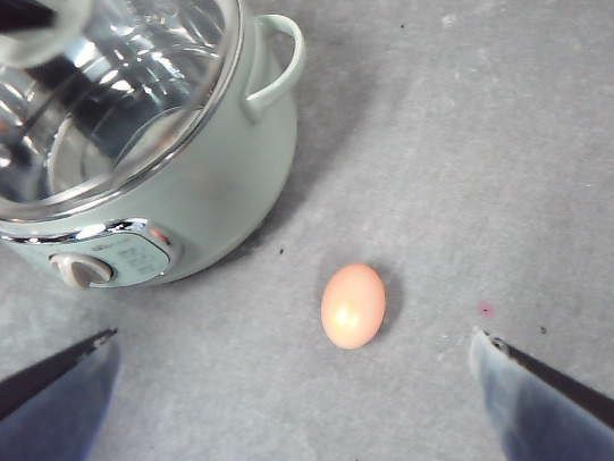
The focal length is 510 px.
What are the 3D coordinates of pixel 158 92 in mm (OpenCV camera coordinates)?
(-128, -119, 447)

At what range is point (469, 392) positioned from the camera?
99 mm

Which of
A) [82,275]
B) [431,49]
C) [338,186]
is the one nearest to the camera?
[82,275]

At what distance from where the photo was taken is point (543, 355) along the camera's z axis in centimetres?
32.2

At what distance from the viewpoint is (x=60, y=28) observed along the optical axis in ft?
1.031

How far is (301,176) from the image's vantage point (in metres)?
0.429

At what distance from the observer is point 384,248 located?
38.3 cm

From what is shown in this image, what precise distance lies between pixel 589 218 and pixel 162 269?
0.967 ft

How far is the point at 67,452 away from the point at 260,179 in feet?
0.997

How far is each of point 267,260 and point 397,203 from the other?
4.39 inches

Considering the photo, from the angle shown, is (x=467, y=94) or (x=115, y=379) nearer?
(x=115, y=379)

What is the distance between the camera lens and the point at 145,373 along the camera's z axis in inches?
3.92

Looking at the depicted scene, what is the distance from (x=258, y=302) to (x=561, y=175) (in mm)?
240

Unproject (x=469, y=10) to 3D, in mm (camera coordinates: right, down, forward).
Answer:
(142, -192, 453)

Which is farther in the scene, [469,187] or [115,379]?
[469,187]

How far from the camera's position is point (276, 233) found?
16.25 inches

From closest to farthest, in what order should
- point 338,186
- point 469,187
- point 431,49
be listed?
point 469,187 → point 338,186 → point 431,49

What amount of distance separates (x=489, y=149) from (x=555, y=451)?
34.4 centimetres

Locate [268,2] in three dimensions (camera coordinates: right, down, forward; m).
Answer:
(-0.039, -0.231, 0.527)

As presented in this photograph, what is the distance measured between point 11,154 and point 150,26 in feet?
0.470

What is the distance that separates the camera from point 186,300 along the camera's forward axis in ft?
1.342

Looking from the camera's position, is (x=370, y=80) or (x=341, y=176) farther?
(x=370, y=80)

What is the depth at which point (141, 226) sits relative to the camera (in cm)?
31.9
